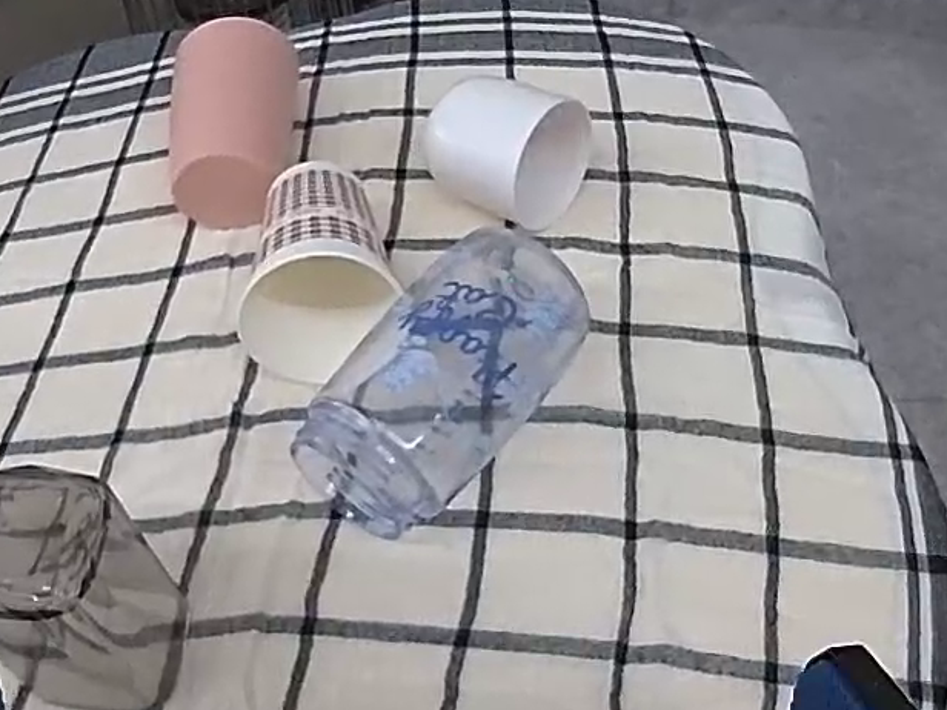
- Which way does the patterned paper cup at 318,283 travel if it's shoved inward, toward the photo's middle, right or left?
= right
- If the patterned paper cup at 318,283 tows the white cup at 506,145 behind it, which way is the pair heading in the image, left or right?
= left
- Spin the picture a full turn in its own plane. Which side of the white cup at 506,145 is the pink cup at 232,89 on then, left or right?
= left
